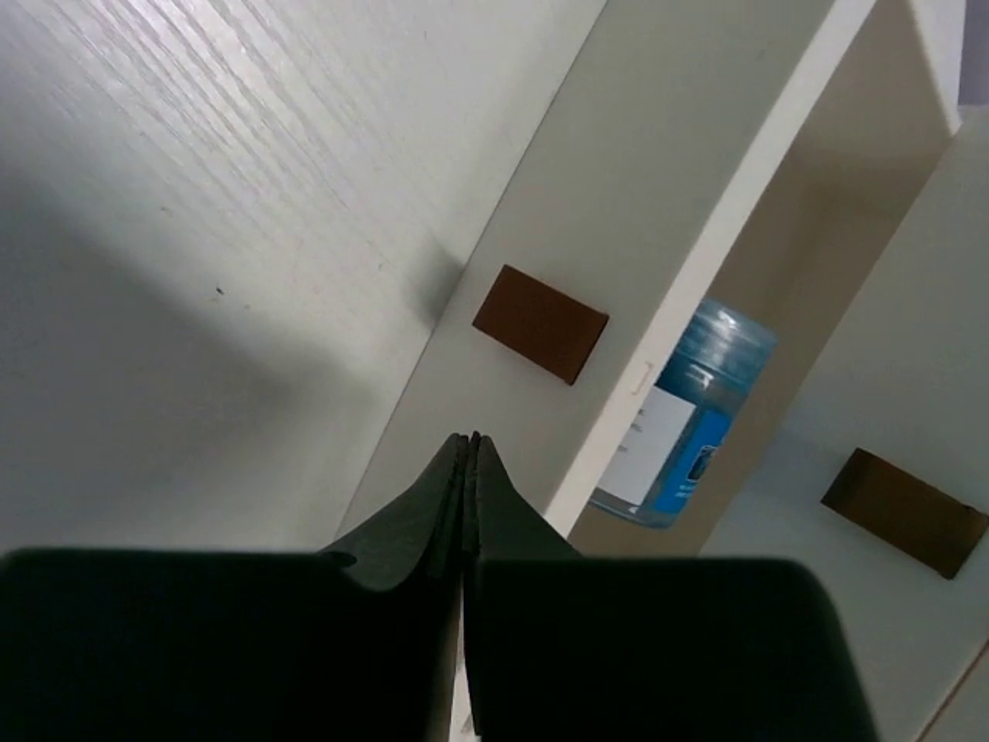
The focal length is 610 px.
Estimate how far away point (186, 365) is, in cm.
16.1
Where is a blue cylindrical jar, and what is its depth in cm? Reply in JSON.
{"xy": [674, 436], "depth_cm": 17.9}
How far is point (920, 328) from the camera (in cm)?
18.5
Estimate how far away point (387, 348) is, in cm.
19.5
